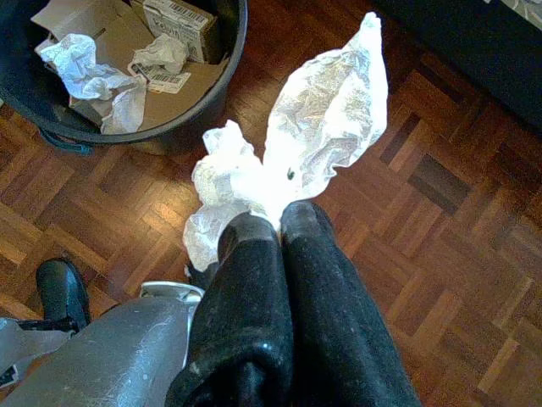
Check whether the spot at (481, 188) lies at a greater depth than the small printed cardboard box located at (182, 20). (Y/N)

Y

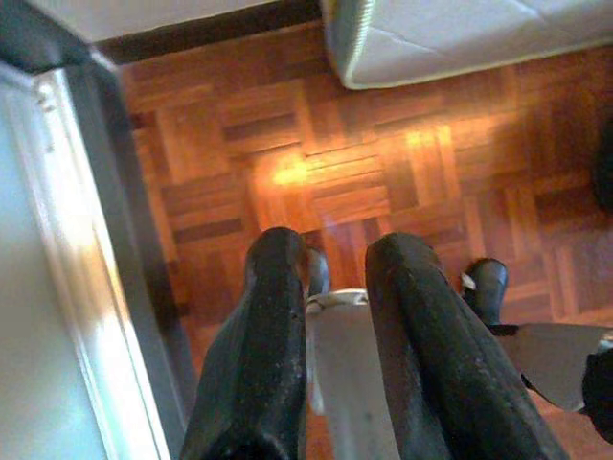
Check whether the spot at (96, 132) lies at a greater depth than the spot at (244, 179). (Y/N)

N

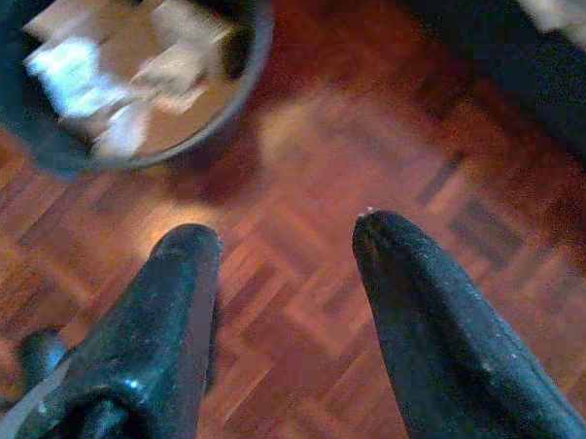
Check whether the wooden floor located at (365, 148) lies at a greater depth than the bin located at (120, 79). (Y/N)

Y

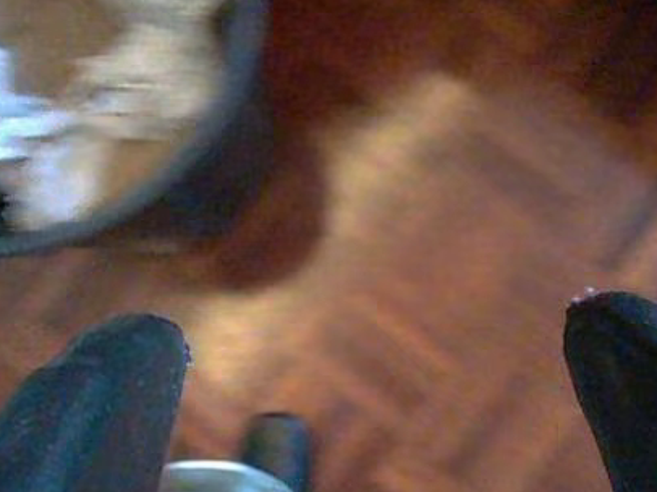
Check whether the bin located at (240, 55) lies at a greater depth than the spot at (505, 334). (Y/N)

N

